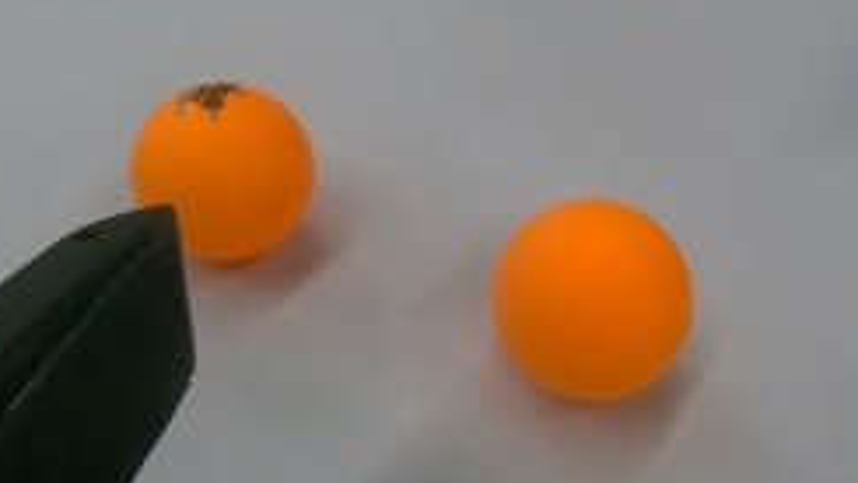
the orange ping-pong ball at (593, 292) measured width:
3.7 centimetres.
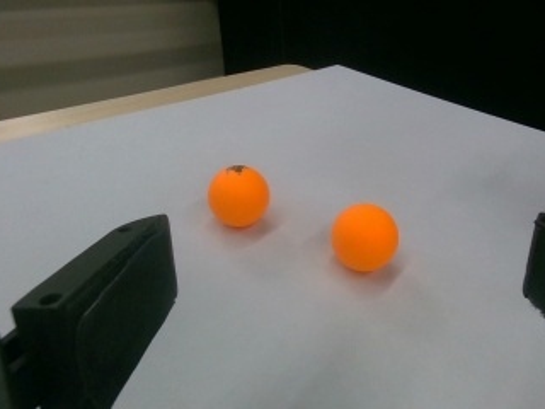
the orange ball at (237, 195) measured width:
3.7 centimetres.
